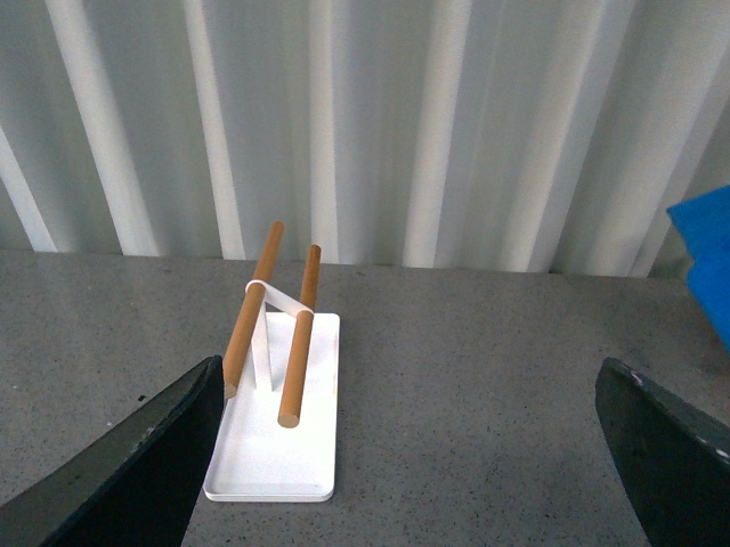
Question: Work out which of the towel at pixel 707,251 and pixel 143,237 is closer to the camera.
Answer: towel at pixel 707,251

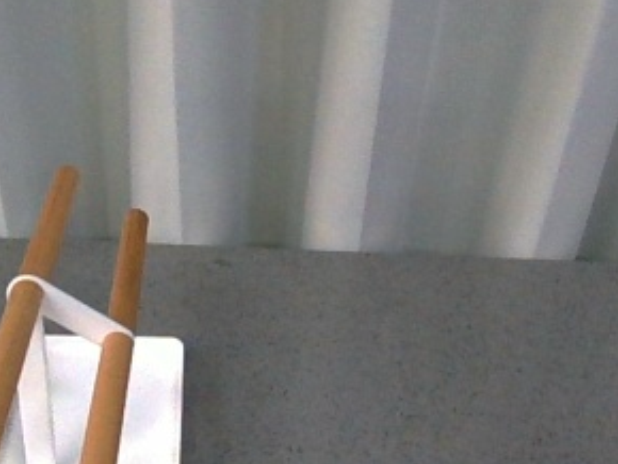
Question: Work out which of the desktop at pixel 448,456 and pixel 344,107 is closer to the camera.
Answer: desktop at pixel 448,456

